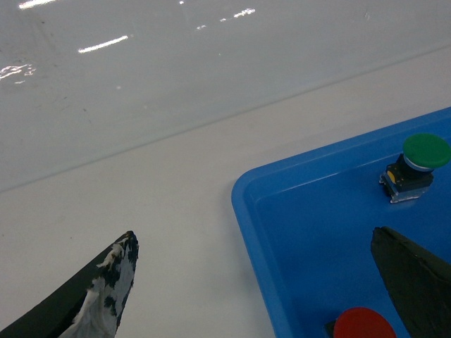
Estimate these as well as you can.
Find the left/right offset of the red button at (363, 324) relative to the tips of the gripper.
7.8 cm to the right

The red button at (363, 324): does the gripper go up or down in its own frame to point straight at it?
down

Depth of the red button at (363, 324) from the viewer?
18.6 cm

